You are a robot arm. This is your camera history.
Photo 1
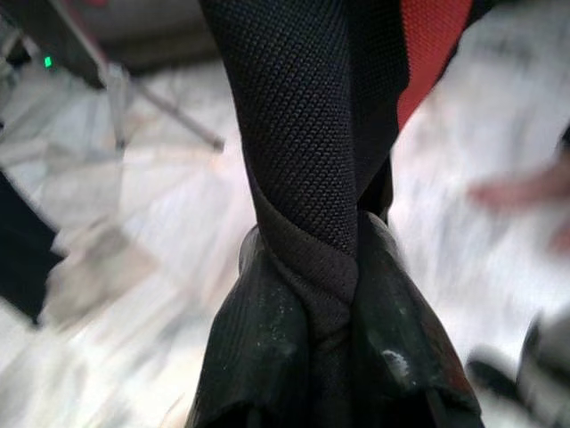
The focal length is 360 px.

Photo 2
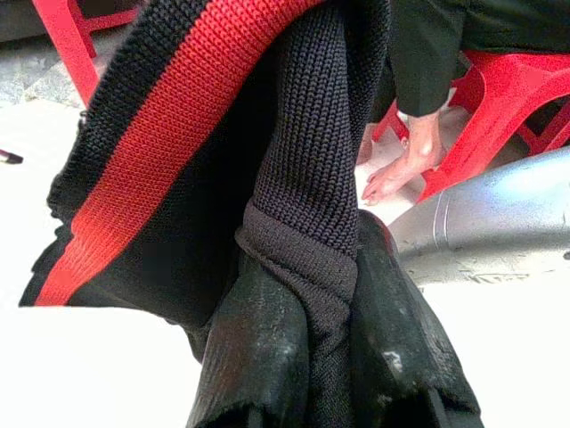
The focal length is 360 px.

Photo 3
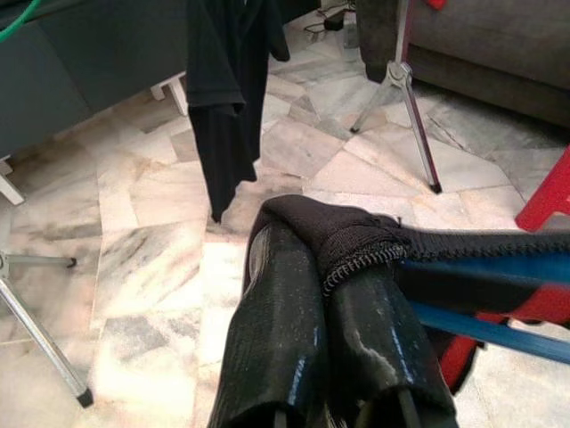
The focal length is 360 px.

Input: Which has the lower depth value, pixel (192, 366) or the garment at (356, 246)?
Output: the garment at (356, 246)
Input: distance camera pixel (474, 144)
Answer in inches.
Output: 44.1 inches
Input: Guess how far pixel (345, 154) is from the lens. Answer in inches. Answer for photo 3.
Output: 46.6 inches
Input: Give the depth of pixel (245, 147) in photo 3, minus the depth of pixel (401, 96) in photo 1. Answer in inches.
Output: 33.1 inches
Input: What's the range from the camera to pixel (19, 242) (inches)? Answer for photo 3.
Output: 44.2 inches
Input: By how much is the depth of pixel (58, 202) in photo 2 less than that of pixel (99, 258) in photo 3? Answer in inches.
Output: 38.0 inches
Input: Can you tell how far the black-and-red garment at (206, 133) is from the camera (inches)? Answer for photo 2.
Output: 2.6 inches
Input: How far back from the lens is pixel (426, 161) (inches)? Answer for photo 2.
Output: 30.5 inches
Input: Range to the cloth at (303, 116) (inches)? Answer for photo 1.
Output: 2.2 inches
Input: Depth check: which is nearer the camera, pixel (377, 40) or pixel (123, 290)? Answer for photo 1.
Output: pixel (377, 40)
